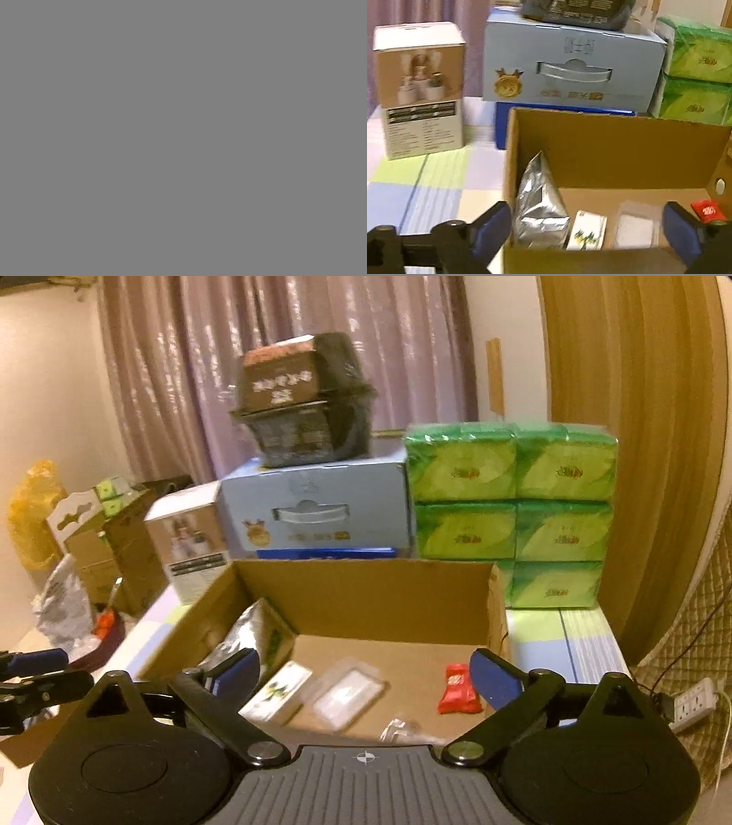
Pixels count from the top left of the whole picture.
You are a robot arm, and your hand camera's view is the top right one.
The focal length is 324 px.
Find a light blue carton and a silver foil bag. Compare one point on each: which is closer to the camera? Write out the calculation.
Light blue carton: at (574, 67), depth ≈ 45.7 cm
Silver foil bag: at (539, 203), depth ≈ 34.7 cm
Compare the depths: 34.7 < 45.7
Closer: silver foil bag
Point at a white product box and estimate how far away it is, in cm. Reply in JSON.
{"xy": [420, 88], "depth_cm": 40.1}
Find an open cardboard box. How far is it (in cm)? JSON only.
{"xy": [617, 134], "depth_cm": 42.2}
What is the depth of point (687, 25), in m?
0.464
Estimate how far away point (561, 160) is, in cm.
42.8
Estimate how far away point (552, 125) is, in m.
0.397
